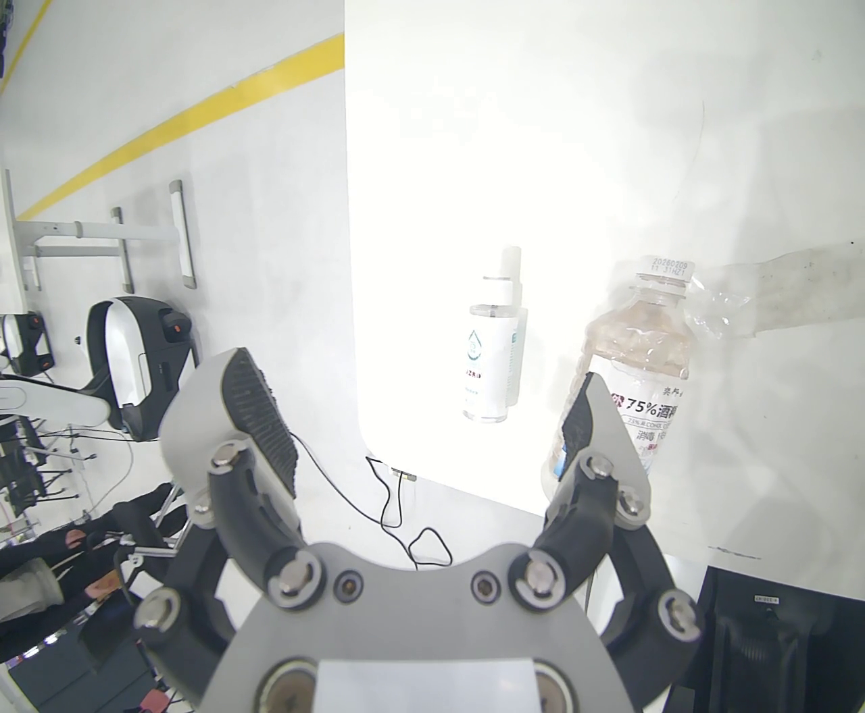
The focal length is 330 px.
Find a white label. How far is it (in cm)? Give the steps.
Location: (490, 335)
Opposite edges: (485, 418), (493, 317)
Size in the image = √((493 − 485)² + (418 − 317)²) = 101 px
True size ≈ 8.1 cm
Depth = focal length × true size ÷ size in the image = 330 × 8.1 ÷ 101 = 26.5 cm
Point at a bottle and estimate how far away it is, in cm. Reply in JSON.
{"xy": [638, 345], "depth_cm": 18.9}
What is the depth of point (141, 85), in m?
1.419
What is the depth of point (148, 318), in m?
1.459
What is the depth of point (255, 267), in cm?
130.2
